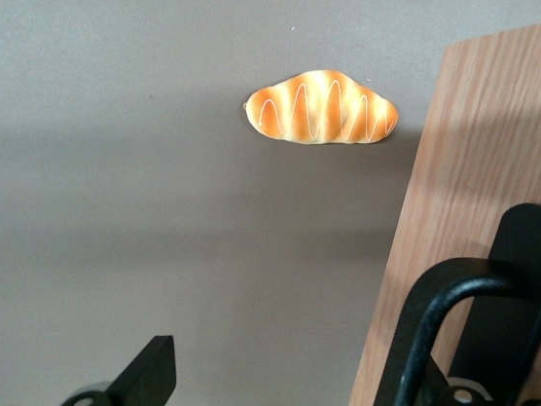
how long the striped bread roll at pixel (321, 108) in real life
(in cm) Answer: 13.3 cm
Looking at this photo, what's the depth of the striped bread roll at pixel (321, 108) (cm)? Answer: 31.2 cm
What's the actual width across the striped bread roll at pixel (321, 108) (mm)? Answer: 61 mm
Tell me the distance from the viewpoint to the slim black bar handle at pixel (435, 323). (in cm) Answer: 11.4 cm
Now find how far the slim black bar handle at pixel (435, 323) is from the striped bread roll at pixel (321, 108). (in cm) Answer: 23.0 cm
